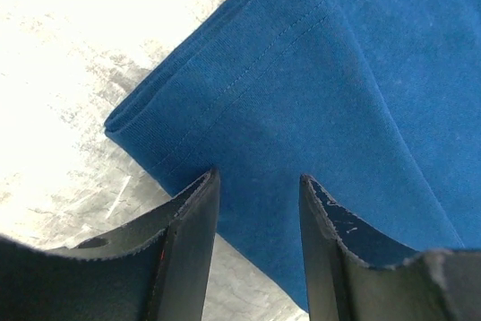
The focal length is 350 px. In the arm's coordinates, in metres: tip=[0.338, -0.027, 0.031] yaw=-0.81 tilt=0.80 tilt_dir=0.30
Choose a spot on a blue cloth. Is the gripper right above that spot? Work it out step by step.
Blue cloth: at (382, 63)
Spot straight below the gripper: (247, 172)
Offset right in the picture ≈ 0.072 m
Offset up in the picture ≈ 0.051 m
Picture right, in the arm's axes = (cos(yaw), sin(yaw)) = (cos(-0.81), sin(-0.81)) = (0.689, -0.724)
Picture up, in the arm's axes = (-sin(yaw), cos(yaw)) = (0.724, 0.689)
Move = offset right × picture right + offset up × picture up = 0.072 × (0.689, -0.724) + 0.051 × (0.724, 0.689) = (0.087, -0.017) m
Target = tip + move = (0.338, -0.027) + (0.087, -0.017) = (0.425, -0.044) m
Distance to move = √(0.087² + (-0.017)²) = 0.089 m
Lined up (within 0.02 m)? 0.089 ≥ 0.02, so no
